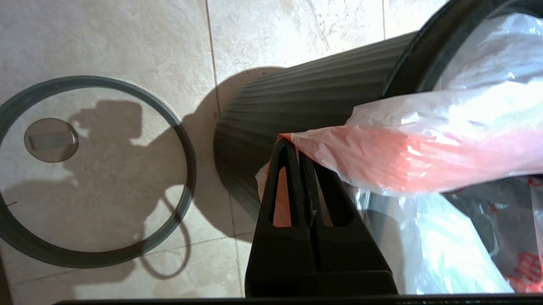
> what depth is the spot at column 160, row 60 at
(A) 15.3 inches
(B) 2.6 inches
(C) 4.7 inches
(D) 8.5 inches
A
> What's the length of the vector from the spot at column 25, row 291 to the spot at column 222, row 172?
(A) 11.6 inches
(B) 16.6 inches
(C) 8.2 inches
A
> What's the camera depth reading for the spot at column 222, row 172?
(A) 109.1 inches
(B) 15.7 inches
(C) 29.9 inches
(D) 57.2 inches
B
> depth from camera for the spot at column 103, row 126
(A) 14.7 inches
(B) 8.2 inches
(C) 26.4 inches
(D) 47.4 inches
A
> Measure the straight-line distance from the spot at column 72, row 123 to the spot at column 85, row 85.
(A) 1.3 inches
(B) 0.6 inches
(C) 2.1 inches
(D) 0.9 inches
C
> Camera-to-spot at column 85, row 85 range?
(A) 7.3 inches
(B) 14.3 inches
B
